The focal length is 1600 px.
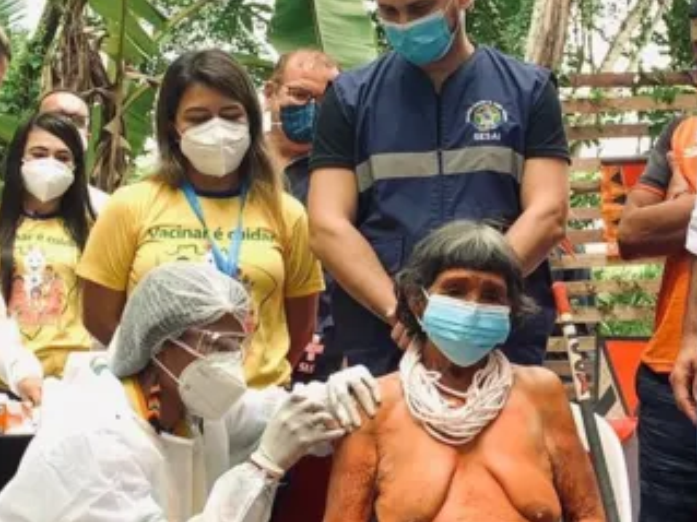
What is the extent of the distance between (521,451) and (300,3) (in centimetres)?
474

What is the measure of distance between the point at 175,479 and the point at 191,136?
1193mm

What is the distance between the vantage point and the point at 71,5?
743 cm

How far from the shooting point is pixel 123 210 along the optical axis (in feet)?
14.5

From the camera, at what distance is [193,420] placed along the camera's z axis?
3530mm

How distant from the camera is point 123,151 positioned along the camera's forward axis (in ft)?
24.8

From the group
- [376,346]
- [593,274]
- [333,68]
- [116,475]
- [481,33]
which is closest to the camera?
[116,475]

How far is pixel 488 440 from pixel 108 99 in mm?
4503

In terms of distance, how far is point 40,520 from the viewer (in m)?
3.24

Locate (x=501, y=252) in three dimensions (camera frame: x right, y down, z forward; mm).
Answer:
(332, -19, 3470)

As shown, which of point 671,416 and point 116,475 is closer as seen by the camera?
point 116,475

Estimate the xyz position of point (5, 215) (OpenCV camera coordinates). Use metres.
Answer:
(-1.16, -0.15, 5.51)

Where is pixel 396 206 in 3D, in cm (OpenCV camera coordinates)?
(12, -13, 392)

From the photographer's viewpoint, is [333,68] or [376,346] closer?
[376,346]

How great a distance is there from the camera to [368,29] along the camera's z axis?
304 inches

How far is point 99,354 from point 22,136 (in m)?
1.88

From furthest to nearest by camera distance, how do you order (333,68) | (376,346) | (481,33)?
(481,33) → (333,68) → (376,346)

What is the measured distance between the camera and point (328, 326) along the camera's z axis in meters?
4.97

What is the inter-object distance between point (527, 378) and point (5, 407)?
1851mm

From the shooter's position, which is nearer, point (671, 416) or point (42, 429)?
point (42, 429)

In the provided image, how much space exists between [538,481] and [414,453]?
28 cm

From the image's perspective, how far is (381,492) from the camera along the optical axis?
11.2ft

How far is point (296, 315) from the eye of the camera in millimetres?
4542
